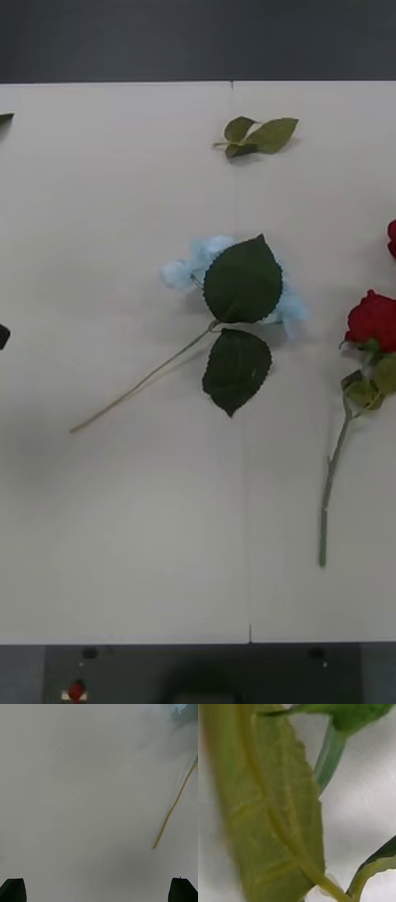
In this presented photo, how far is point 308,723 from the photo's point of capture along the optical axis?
0.300 ft

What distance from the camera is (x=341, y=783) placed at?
3.98 inches

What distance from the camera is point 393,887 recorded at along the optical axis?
4.90 inches

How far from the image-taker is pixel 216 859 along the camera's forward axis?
0.364 ft

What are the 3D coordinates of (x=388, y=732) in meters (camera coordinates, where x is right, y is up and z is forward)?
(0.025, 0.019, 0.094)

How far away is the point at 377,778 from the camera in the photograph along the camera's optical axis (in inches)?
4.00

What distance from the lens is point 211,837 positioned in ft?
0.35

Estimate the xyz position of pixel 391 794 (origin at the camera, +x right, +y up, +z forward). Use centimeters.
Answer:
(2.8, 0.3, 10.5)

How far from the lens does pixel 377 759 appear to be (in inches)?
3.86

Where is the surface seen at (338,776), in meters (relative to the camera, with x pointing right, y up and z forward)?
(0.012, 0.008, 0.100)

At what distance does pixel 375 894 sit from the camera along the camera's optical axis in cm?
12.5

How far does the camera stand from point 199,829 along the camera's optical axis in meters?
0.10
